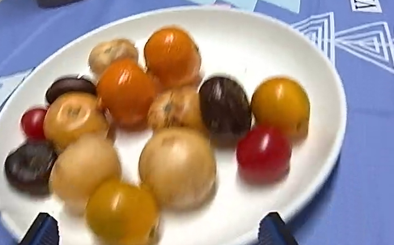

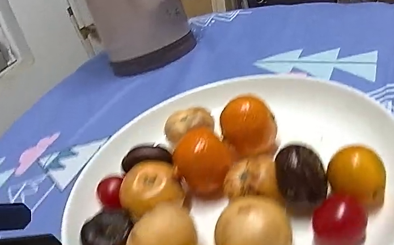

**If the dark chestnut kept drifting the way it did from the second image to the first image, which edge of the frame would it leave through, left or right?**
left

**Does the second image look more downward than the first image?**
no

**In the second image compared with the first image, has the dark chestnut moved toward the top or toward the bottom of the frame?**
toward the bottom

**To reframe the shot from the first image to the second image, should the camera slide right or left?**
left

